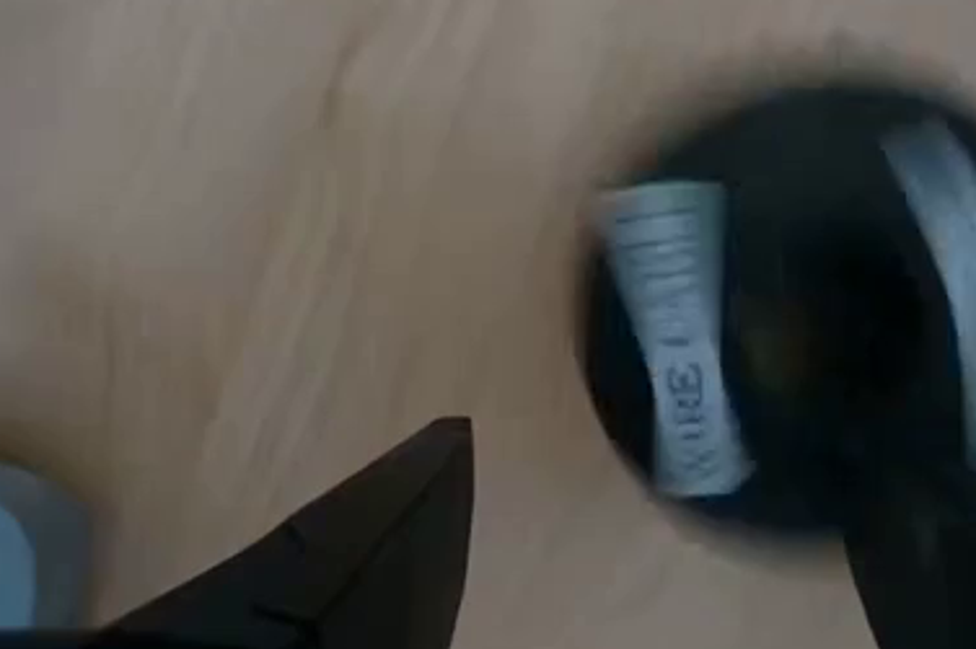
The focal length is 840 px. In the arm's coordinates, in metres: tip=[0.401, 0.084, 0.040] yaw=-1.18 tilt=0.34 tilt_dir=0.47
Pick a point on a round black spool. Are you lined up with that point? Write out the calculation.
Round black spool: at (837, 407)
Going straight down, the gripper lands at: (645, 418)
Error right in the image ≈ 0.024 m
Error up in the image ≈ 0.006 m
Image right, in the arm's axes = (cos(yaw), sin(yaw)) = (cos(-1.18), sin(-1.18)) = (0.381, -0.925)
Image up, in the arm's axes = (-sin(yaw), cos(yaw)) = (0.925, 0.381)
Move = error right × image right + error up × image up = 0.024 × (0.381, -0.925) + 0.006 × (0.925, 0.381) = (0.015, -0.020) m
Goal = tip + move = (0.401, 0.084) + (0.015, -0.020) = (0.416, 0.064) m
Distance to move = √(0.015² + (-0.020)²) = 0.025 m
Lined up (within 0.02 m)? 0.025 ≥ 0.02, so no
